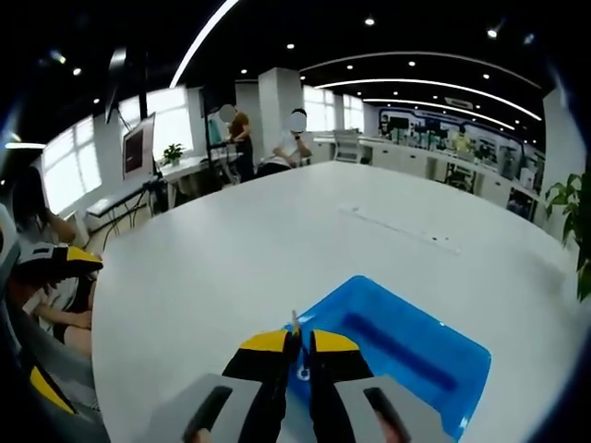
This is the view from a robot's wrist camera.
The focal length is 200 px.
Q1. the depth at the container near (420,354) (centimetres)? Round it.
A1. 14 centimetres

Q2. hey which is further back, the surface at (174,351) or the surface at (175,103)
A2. The surface at (175,103)

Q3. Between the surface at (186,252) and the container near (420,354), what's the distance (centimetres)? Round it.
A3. 40 centimetres

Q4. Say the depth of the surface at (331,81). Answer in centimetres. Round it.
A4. 367 centimetres

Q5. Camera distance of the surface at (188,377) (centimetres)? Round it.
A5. 14 centimetres

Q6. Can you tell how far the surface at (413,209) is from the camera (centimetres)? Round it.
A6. 45 centimetres

